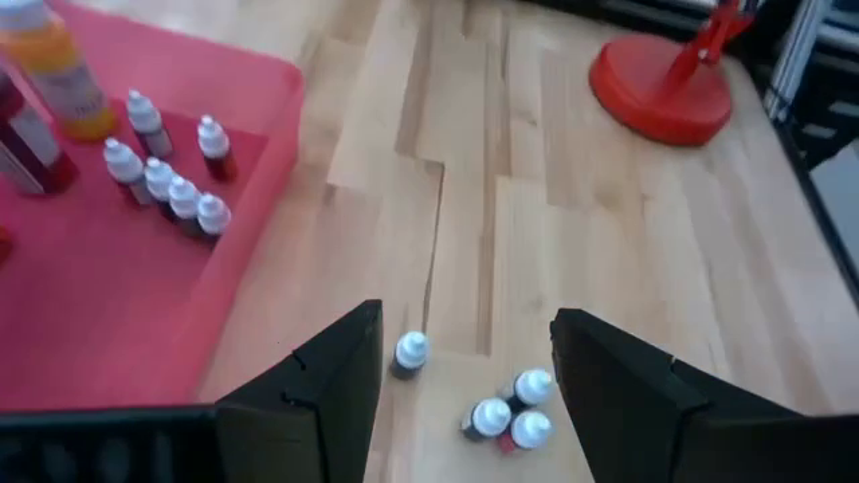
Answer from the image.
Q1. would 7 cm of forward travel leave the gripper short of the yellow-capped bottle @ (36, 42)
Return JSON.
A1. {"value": true}

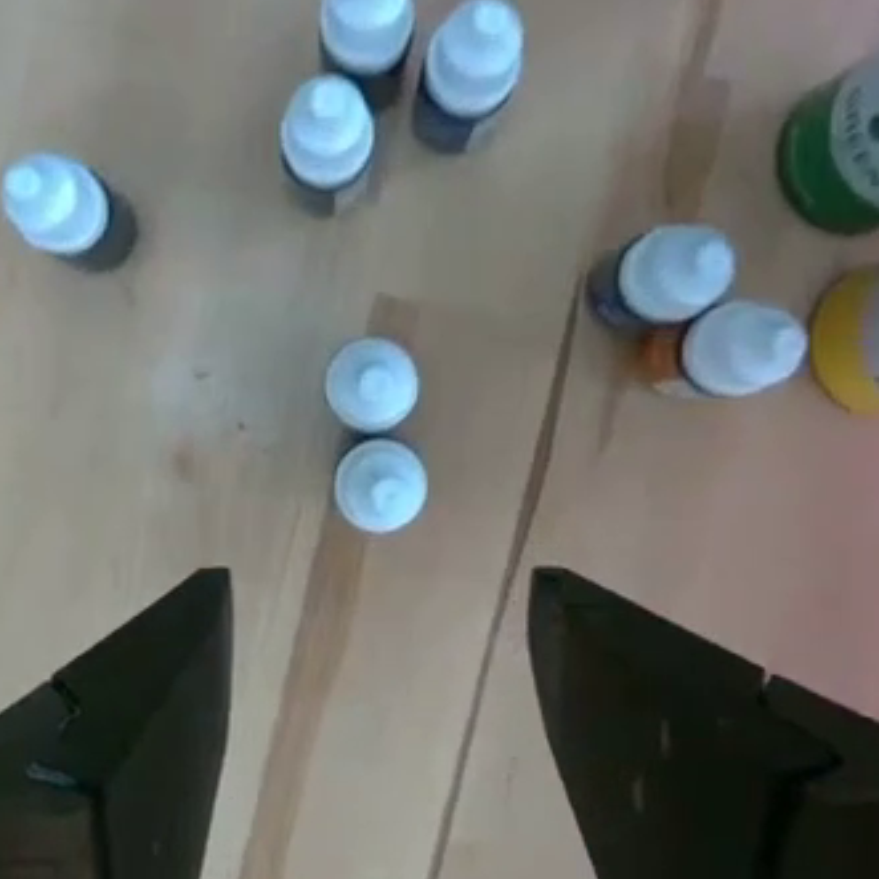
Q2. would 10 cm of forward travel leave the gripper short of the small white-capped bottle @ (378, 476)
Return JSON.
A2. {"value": false}

